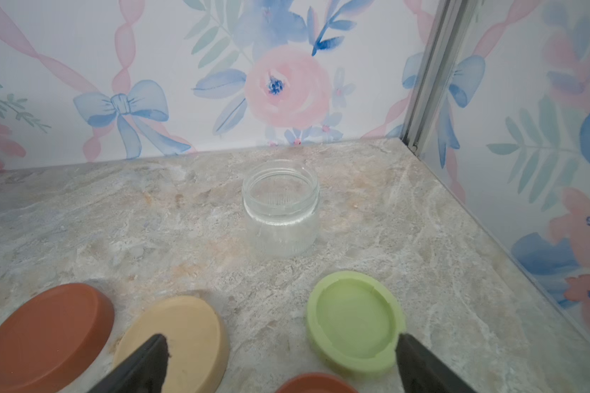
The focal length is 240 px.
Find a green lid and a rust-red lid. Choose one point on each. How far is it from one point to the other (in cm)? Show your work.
Green lid: pixel (356, 317), depth ~ 20.0 cm
Rust-red lid: pixel (49, 340), depth ~ 19.2 cm
Gap in the image plane ~ 25.0 cm
Depth gap = 20.0 - 19.2 = 0.8 cm
Total distance = sqrt(gap in the image plane**2 + depth gap**2) = sqrt(25.0**2 + 0.8**2) = 25.0 cm
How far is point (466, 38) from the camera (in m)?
0.322
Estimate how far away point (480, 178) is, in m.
0.321
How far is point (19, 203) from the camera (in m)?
0.341
